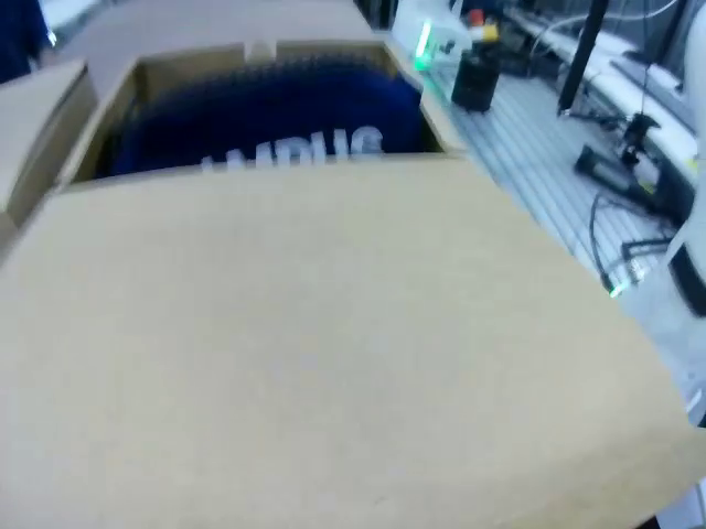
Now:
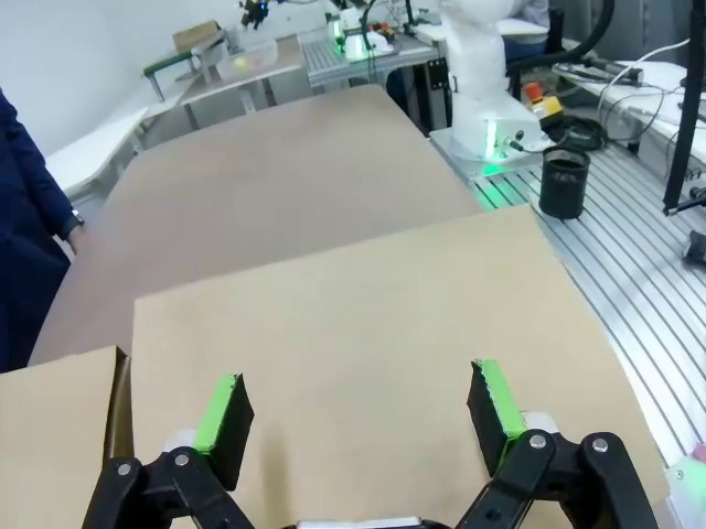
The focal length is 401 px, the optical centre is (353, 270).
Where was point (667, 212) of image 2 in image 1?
[560, 113]
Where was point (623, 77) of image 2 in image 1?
[564, 28]
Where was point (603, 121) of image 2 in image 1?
[535, 60]
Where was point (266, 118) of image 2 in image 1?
out of view
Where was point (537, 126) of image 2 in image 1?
[469, 42]
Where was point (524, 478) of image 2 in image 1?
on the gripper
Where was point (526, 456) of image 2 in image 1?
on the gripper
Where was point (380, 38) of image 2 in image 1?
out of view
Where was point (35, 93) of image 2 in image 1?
out of view
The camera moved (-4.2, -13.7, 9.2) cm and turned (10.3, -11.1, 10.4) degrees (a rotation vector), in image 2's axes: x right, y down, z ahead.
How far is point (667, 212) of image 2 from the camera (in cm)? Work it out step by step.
Match in image 1: (560, 113)
Lens distortion: too large to triangulate
Estimated depth ≈ 43.0 cm
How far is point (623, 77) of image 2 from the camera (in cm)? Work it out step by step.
Match in image 1: (564, 28)
Lens distortion: too large to triangulate
Estimated depth ≈ 74.5 cm
